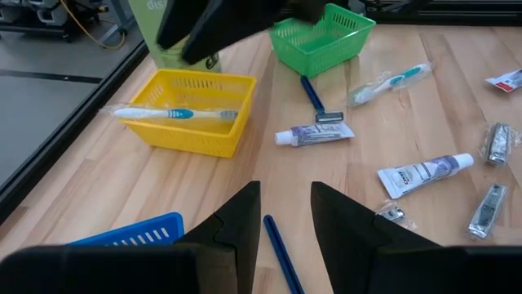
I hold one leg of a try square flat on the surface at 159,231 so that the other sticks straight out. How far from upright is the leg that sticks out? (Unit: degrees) 78°
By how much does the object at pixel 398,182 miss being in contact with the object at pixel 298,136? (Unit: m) 0.058 m
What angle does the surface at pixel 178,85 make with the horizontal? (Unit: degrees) 80°
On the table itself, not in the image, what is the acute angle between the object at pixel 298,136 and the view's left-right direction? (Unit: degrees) 13°
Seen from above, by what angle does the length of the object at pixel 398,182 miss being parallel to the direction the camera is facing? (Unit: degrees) 77°
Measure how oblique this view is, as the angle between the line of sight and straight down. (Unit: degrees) 41°
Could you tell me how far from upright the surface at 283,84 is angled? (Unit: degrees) 90°
